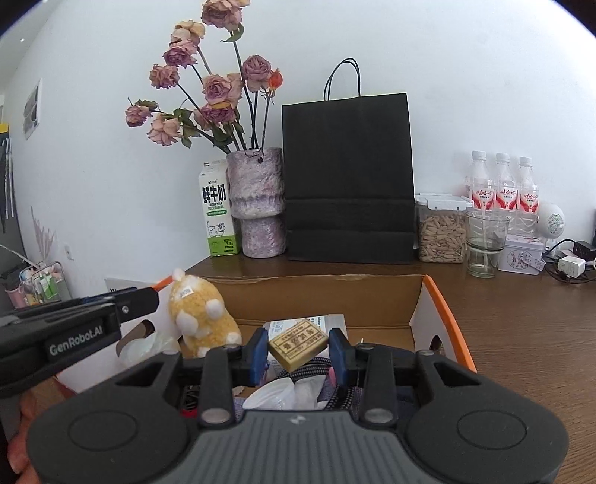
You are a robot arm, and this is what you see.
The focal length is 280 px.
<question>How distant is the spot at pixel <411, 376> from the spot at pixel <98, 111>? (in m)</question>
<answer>1.275m</answer>
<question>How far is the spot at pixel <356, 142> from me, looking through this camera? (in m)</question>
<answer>0.472m</answer>
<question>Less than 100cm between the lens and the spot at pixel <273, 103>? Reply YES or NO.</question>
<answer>YES</answer>
